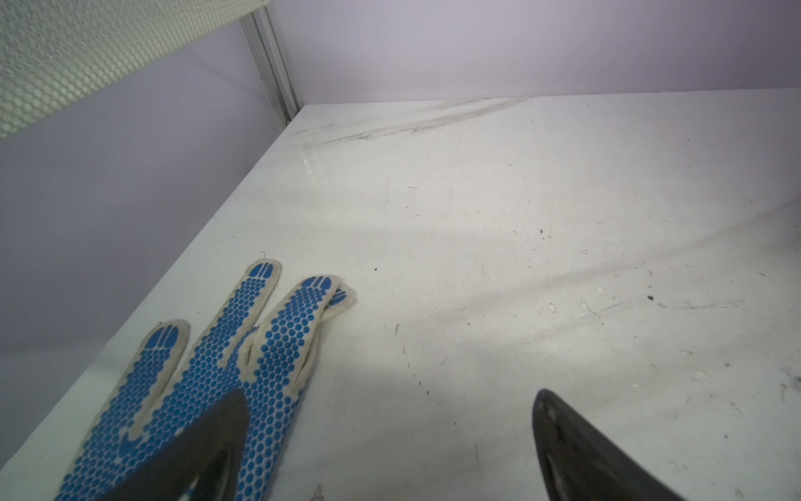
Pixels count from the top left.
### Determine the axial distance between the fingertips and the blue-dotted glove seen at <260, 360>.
Looks like 2.0 in.

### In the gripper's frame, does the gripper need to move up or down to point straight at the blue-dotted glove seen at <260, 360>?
Go down.

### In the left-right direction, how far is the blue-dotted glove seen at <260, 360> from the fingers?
Approximately 2.8 in to the left.

